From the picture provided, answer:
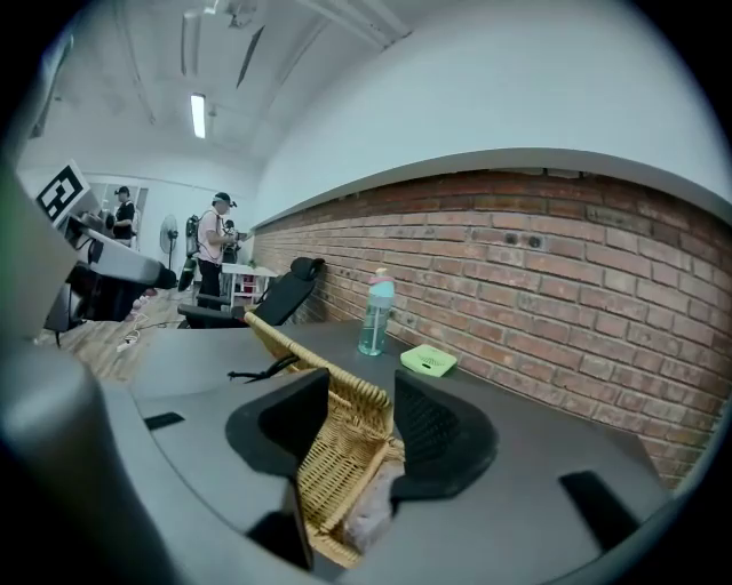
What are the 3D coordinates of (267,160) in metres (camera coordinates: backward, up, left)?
(-3.063, 2.901, 2.202)

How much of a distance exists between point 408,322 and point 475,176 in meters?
0.611

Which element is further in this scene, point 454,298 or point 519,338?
point 454,298

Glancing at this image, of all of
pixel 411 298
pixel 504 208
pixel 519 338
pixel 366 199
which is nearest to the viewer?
pixel 519 338

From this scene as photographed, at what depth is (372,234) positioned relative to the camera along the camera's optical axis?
850 mm

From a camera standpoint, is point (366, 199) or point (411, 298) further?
point (366, 199)

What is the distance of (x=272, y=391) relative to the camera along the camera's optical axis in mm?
60

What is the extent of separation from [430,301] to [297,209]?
4.660 ft

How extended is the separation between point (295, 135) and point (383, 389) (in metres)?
2.731

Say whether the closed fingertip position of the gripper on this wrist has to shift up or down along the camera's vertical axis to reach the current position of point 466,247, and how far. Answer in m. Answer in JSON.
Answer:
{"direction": "up", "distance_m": 0.193}

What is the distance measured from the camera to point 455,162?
455 mm

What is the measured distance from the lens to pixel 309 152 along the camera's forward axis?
1.244m

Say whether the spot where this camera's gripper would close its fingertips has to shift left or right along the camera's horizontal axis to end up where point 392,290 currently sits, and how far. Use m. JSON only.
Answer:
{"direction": "right", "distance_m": 0.092}

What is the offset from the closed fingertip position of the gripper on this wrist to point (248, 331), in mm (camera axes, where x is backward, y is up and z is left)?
(-386, -88, 370)

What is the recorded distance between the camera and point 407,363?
47.9cm

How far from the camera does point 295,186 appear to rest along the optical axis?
4.457 ft

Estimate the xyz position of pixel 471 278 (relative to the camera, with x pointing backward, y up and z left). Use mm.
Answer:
(-513, 34, -352)

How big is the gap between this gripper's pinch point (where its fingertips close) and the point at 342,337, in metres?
0.541

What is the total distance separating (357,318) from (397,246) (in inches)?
16.38

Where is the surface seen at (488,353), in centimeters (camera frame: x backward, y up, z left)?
(-45.5, -20.5, -39.1)

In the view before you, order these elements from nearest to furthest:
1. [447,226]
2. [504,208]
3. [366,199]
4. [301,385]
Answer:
1. [301,385]
2. [504,208]
3. [447,226]
4. [366,199]

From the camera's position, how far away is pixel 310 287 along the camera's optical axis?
92.6 centimetres

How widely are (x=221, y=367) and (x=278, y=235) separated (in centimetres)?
208.0

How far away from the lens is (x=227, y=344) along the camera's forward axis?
1.280 ft

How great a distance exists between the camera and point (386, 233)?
0.784m

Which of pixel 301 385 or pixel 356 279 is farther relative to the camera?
pixel 356 279

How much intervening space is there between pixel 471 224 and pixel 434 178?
26.4 centimetres
